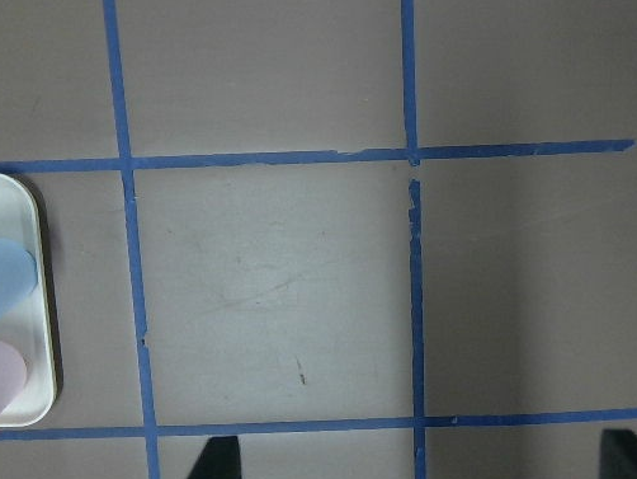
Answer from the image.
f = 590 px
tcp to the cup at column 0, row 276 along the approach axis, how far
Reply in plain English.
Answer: The forward distance from the fingertips along the tool axis to the cup at column 0, row 276 is 30.1 centimeters.
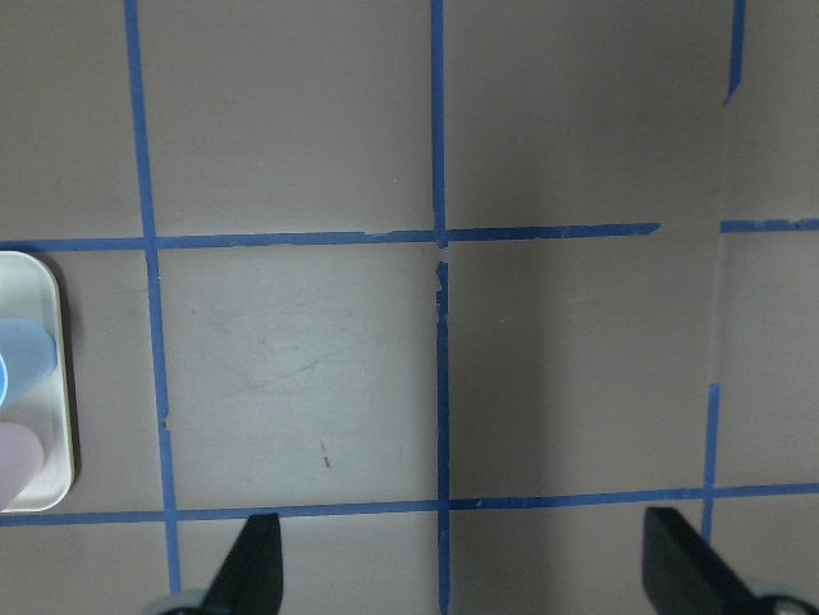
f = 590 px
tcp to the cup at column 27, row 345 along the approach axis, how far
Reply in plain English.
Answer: The forward distance from the fingertips along the tool axis to the cup at column 27, row 345 is 29.9 centimeters.
